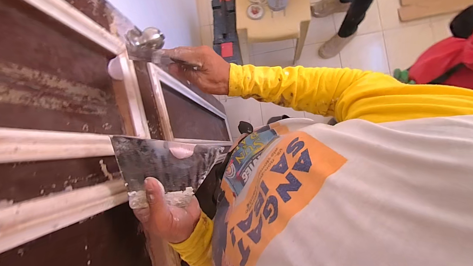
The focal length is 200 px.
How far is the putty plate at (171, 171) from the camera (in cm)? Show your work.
Edges: (110, 138), (223, 151)
Physical span ~ 15.7 cm
Apparent span = sqrt((223 - 110)**2 + (151 - 138)**2) = 114 px
Distance from the camera = focal length * physical span / apparent span = 200 * 15.7 / 114 = 27.5 cm
